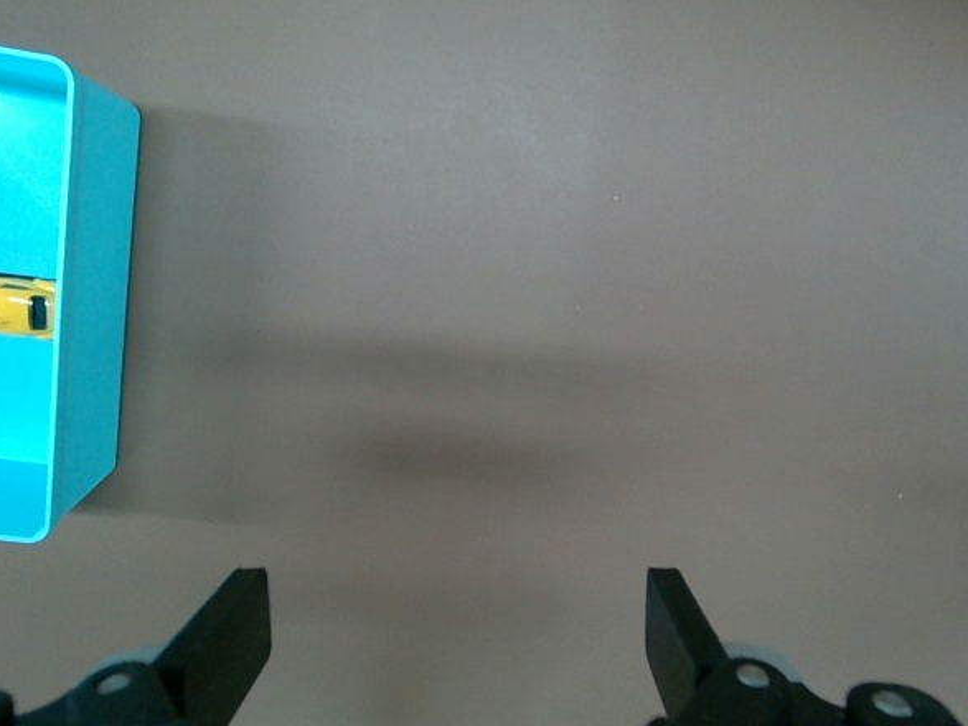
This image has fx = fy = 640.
Query: Give the distance from the end effector fingertips to the teal bin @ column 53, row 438.
Result: 15.2 inches from the fingertips.
